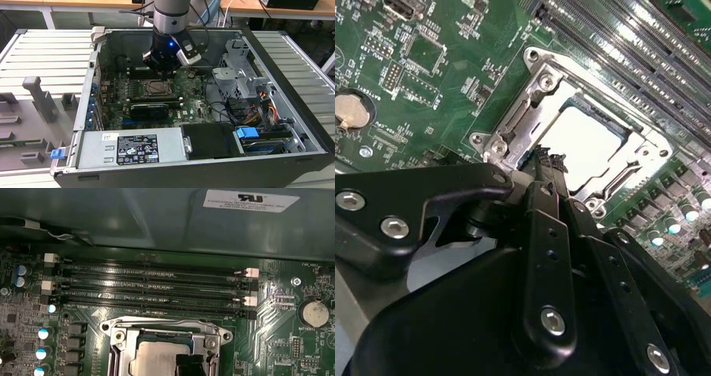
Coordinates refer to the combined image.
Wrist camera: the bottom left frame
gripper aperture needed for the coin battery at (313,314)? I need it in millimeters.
Approximately 21 mm

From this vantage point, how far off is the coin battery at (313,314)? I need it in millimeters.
Approximately 185 mm

